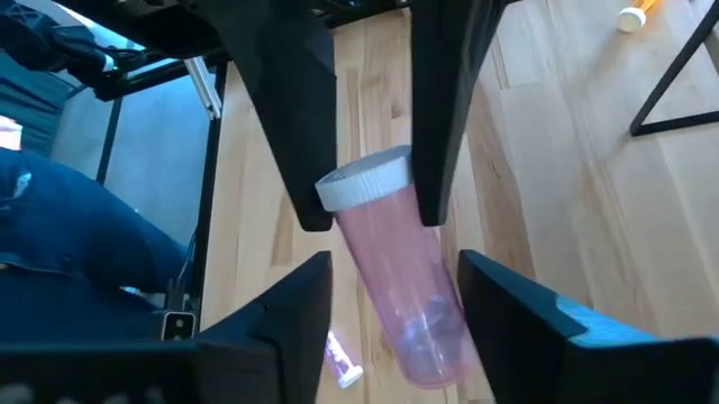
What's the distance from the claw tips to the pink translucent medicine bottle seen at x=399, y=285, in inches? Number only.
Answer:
0.3
